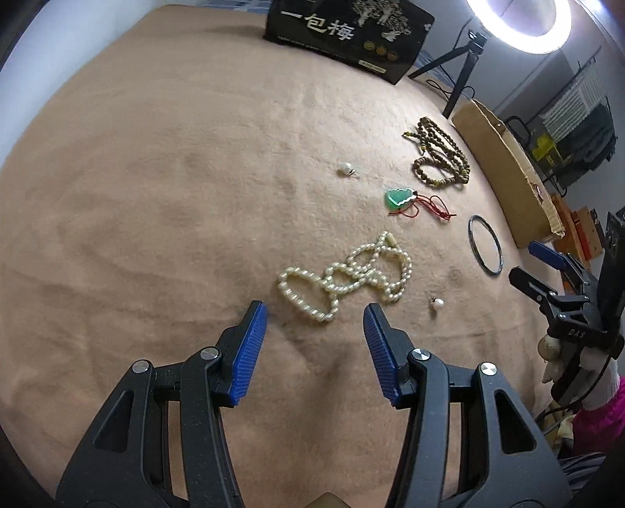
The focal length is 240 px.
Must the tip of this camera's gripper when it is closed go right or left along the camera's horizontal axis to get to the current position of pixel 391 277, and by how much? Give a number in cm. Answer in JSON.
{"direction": "right", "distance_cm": 5.3}

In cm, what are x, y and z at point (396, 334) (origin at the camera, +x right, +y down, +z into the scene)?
(3.4, 3.6, 9.1)

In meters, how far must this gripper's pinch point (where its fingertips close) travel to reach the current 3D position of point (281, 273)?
0.027

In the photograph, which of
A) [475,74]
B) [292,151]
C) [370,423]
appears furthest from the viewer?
[475,74]

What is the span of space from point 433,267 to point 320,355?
4.45 inches

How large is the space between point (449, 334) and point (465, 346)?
25mm

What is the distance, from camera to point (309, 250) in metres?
0.143

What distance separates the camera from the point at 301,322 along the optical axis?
12.5 cm

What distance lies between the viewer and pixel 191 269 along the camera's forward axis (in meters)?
0.115

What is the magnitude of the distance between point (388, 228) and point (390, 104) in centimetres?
20.7

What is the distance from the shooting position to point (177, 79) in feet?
0.541

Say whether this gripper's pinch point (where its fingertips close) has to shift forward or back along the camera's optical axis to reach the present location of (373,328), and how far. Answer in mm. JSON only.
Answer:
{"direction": "back", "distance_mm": 28}

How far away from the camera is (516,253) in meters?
0.246

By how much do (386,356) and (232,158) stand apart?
14.7 centimetres

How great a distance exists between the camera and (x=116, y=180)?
0.114m

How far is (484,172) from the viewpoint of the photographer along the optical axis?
294 mm

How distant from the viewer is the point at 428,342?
0.481 feet

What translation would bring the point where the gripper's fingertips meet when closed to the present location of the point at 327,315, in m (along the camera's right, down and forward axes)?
(0.008, 0.003, 0.000)

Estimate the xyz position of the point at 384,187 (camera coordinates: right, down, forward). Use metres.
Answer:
(0.059, -0.049, 0.188)

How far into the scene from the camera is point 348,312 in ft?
0.448

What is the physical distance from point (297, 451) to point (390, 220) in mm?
167

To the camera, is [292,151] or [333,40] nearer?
[292,151]

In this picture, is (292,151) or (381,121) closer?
(292,151)

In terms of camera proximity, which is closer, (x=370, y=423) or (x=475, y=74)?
(x=370, y=423)

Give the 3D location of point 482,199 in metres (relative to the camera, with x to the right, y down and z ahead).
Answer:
(0.220, -0.062, 0.254)

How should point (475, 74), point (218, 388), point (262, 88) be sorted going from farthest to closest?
point (475, 74) > point (262, 88) > point (218, 388)

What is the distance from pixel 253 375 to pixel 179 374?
45mm
